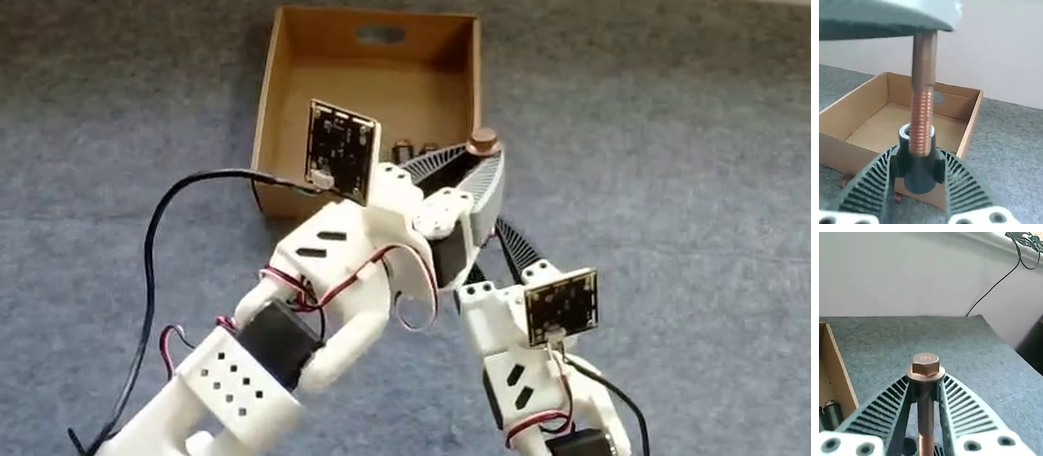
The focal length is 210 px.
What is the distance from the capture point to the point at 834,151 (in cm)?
26.6

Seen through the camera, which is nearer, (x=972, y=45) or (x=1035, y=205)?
(x=1035, y=205)

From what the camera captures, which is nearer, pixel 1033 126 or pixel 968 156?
pixel 968 156

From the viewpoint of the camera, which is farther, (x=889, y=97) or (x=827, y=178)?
(x=889, y=97)

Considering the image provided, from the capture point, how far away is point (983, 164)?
298mm

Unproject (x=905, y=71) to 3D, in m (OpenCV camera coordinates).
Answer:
(-0.062, -0.100, 0.521)

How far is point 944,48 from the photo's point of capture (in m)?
0.448

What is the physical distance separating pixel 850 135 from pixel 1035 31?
361 millimetres

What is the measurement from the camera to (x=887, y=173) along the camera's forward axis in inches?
3.97

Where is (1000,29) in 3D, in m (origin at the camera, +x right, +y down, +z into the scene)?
(0.130, -0.153, 0.385)

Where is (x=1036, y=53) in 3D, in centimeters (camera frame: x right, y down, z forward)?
(19.6, -10.9, 38.1)

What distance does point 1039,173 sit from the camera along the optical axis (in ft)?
0.934

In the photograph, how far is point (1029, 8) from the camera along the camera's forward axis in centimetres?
35.0

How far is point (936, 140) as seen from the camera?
345 millimetres

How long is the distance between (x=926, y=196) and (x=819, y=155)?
155 mm

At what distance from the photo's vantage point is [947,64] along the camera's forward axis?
46.5 centimetres

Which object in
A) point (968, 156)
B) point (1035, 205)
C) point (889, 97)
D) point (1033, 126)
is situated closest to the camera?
point (1035, 205)

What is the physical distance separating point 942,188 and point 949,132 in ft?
0.496

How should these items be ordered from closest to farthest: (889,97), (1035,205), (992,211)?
(992,211)
(1035,205)
(889,97)

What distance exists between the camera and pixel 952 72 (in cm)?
46.9

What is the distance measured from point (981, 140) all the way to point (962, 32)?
218 mm

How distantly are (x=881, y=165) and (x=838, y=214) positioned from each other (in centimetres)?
3.2

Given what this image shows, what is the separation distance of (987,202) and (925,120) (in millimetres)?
42
